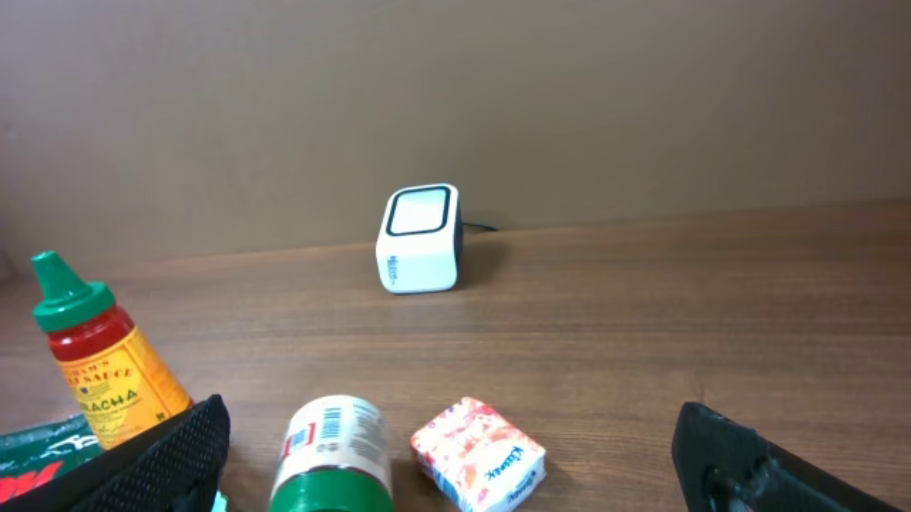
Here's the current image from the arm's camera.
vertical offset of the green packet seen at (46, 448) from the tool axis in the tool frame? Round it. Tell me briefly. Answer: Shift 22 centimetres down to line up.
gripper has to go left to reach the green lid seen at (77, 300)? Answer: yes
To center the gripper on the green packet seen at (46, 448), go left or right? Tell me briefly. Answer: It's left for the green packet seen at (46, 448).
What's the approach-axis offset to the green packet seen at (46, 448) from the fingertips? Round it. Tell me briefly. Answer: About 19 centimetres, forward only.
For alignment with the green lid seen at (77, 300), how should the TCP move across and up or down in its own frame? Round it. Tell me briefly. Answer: Move 23 centimetres left and 7 centimetres down.
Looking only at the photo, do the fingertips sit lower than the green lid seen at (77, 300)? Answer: Yes.
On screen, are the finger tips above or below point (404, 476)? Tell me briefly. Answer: In the 2D image, the finger tips are above point (404, 476).
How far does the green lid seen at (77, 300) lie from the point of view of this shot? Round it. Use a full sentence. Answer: The camera is 28 centimetres from the green lid seen at (77, 300).
